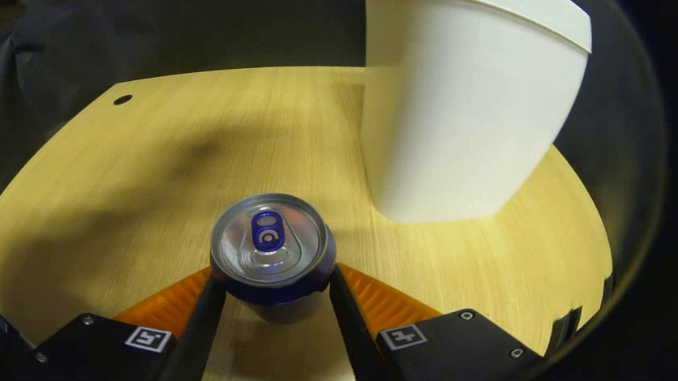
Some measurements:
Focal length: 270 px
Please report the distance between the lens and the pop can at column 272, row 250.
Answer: approx. 0.106 metres
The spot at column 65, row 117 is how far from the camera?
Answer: approx. 0.373 metres
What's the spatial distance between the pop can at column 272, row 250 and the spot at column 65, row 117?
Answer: approx. 0.778 metres
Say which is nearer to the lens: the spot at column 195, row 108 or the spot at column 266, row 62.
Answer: the spot at column 195, row 108
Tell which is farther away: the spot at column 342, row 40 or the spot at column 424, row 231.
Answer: the spot at column 342, row 40
